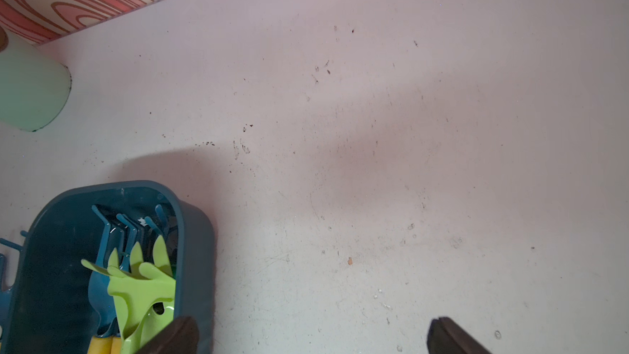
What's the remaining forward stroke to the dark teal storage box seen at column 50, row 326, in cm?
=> 9.0 centimeters
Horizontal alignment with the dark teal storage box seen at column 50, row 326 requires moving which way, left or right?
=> left
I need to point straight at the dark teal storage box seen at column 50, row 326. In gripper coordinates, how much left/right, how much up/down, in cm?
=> left 26.2 centimeters, down 12.4 centimeters
